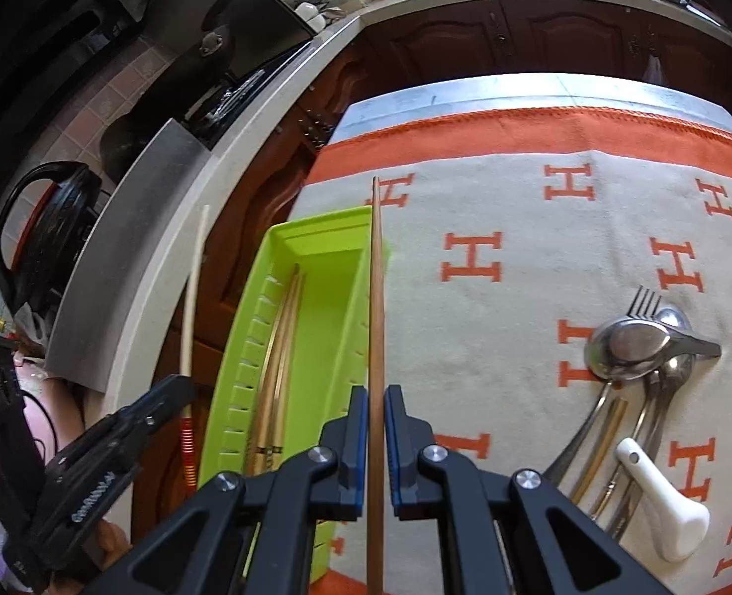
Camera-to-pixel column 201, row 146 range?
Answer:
The camera is 34.8 centimeters from pixel column 201, row 146.
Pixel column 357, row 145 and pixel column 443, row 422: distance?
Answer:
Estimated: 33.8 centimeters.
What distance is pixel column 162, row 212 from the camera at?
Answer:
It's 31.5 centimeters away.
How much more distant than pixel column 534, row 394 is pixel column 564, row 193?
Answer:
It's 4.4 centimeters farther away.
